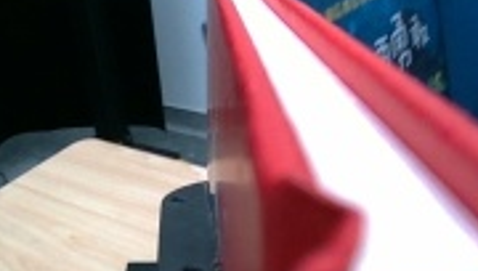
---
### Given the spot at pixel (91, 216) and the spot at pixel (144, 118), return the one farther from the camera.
The spot at pixel (144, 118)

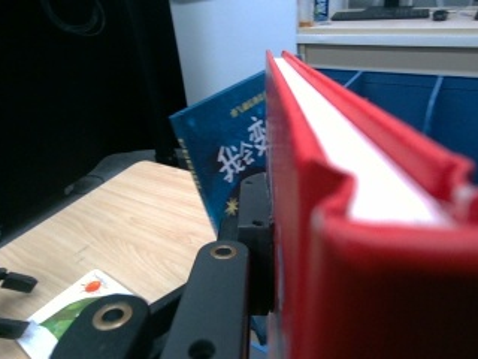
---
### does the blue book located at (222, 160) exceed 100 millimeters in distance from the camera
Yep

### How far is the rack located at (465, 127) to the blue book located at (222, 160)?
265 millimeters

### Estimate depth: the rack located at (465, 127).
334 millimeters

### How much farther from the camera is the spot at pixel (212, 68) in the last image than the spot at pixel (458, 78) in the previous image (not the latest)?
1400 millimeters

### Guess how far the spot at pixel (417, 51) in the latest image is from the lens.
1263 millimeters

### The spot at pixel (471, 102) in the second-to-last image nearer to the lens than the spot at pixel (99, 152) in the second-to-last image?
Yep

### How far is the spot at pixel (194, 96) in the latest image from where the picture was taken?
2002 millimeters

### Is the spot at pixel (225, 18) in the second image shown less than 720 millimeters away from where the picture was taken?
Nope

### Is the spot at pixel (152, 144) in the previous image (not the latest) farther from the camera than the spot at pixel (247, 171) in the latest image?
Yep

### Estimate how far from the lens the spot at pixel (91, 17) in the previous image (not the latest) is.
1688 millimeters

